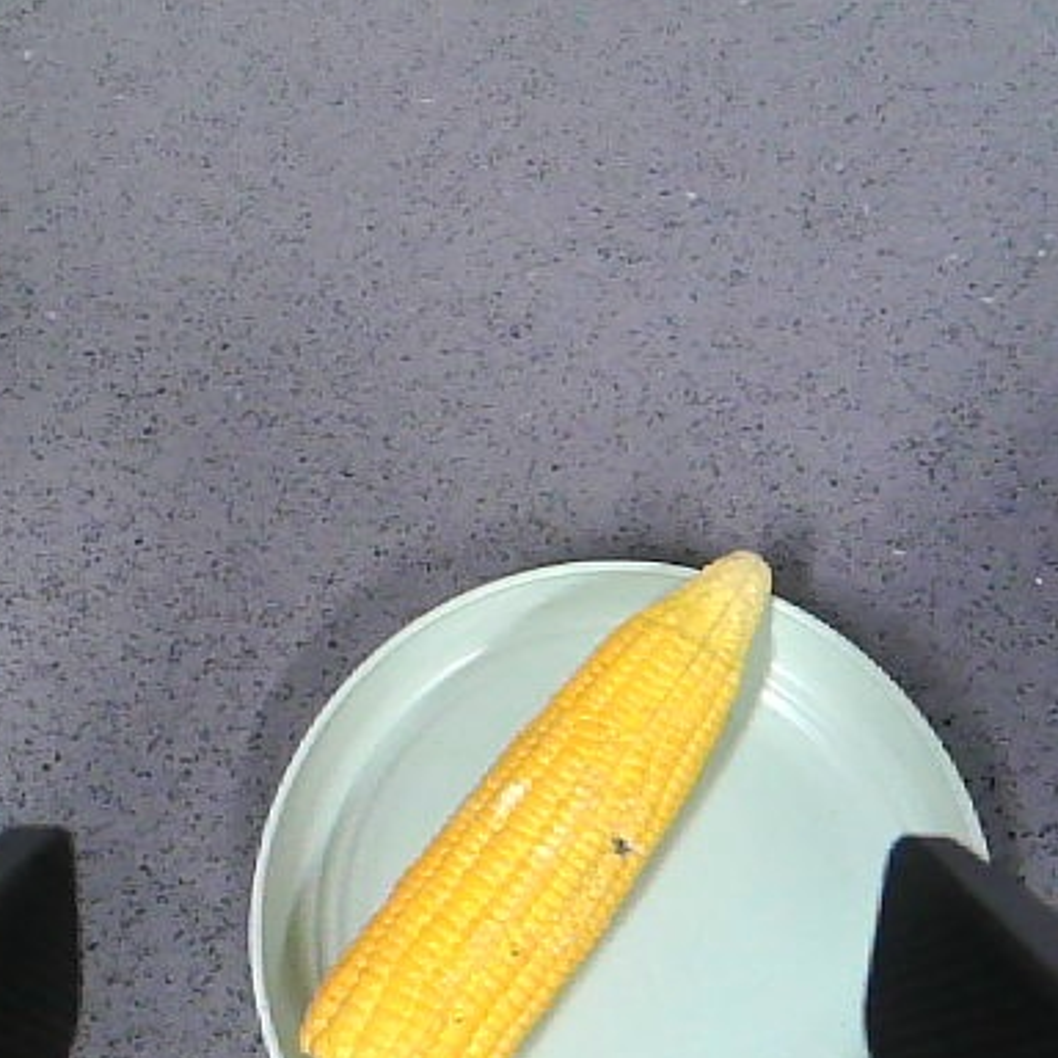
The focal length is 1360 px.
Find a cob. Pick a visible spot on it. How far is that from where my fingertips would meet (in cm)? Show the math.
Where the fingertips would meet: at (490, 931), depth ≈ 12.0 cm
Cob: at (483, 929), depth ≈ 33.8 cm
Ahead = object depth − fingertip depth = 33.8 − 12.0 = 21.8 cm
Right of the fingertips ≈ -0.2 cm
Down from the fingertips ≈ 5.4 cm
Straight-line distance = √(ahead² + right² + down²) = √(21.8² + (-0.2)² + 5.4²) = 22.5 cm
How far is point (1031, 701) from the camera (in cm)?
39.8
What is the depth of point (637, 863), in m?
0.358
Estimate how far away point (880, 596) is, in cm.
41.6
